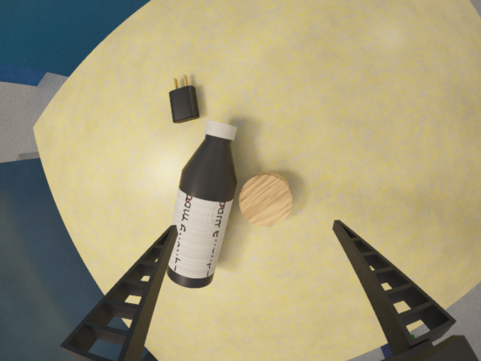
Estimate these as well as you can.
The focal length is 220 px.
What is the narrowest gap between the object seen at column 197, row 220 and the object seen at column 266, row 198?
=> 0.5 centimetres.
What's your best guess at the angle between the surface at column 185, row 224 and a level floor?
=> 12 deg.
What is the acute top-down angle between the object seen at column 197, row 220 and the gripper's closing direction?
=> 74 deg.
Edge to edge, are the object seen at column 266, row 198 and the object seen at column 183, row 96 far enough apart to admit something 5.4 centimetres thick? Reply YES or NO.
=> YES.
